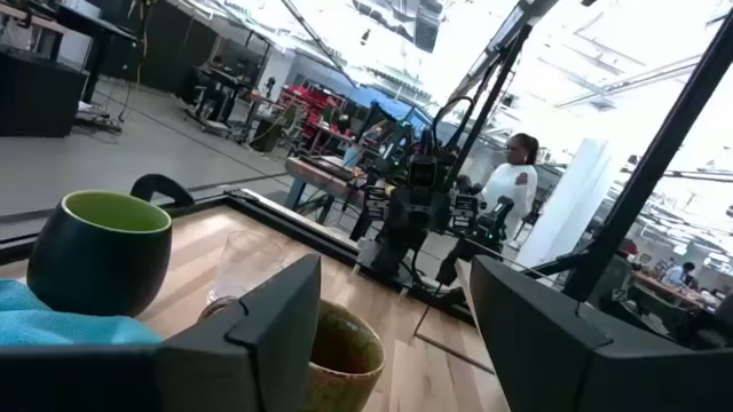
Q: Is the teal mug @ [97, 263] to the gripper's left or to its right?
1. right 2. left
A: 2
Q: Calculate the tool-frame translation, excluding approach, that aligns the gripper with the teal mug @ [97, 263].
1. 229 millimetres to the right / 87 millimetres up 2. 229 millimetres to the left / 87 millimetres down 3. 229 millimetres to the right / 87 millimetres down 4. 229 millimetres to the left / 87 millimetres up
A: 2
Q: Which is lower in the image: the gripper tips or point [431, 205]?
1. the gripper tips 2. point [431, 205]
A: 1
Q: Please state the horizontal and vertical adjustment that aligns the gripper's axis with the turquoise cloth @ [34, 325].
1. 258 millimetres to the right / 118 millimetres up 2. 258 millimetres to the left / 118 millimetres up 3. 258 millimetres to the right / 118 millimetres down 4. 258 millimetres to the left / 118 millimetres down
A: 4
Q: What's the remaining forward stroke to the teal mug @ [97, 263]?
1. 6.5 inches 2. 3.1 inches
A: 1
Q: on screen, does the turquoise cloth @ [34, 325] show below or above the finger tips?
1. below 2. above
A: 1
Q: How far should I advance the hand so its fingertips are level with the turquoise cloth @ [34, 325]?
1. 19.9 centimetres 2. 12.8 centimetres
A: 2
